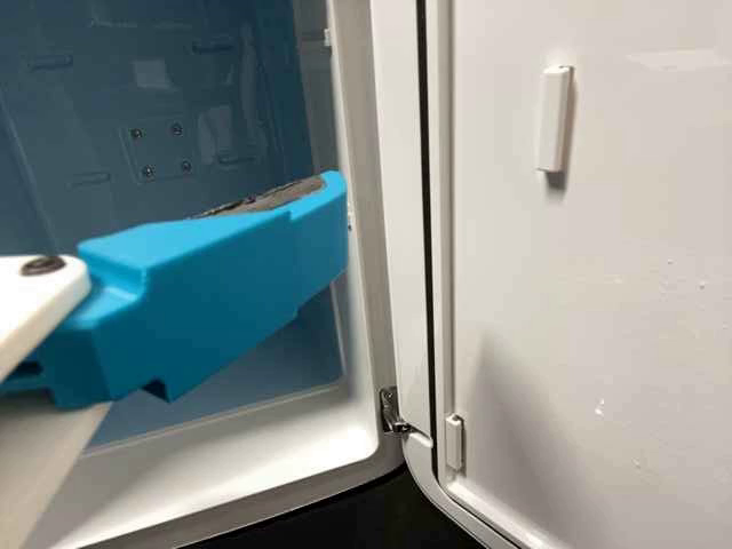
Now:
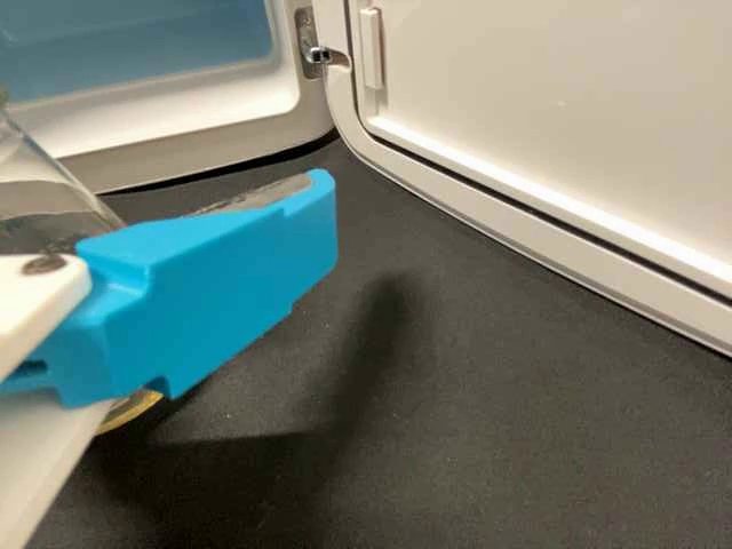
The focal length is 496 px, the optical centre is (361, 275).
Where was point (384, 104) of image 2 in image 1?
[462, 474]
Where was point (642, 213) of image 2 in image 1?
out of view
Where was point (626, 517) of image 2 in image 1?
out of view
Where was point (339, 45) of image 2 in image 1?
[422, 427]
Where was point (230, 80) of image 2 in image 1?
[308, 411]
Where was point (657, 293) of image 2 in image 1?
out of view
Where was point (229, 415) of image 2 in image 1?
out of view
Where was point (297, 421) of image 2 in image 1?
out of view
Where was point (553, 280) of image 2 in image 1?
out of view
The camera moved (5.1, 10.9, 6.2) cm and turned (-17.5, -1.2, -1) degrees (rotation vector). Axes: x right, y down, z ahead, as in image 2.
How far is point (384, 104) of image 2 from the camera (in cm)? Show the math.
Same point in image 1: (462, 474)
Lens distortion: small
With the camera's turn undone = (462, 474) rotated by (17.5, 1.2, 1) degrees = (463, 315)
Parallax in y = 315 - 104 = 211 px
Pixels from centre = 315 - 275 = 40 px
Depth = (focal length * move down - pixels from centre * move ahead) / parallax = (496 * 10.9 - 40 * 6.2) / 211 = (5406.4 - 248) / 211 = 5158.4 / 211 = 24.4 cm
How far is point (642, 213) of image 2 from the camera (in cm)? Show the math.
Same point in image 1: out of view, so can't triangulate
Depth by eye ~ 16.7 cm
